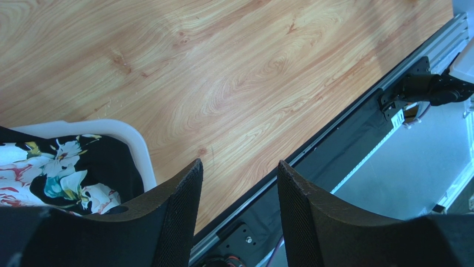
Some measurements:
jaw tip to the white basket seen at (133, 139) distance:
136 mm
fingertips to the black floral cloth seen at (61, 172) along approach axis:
11 mm
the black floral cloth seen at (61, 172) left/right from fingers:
left by 135 mm
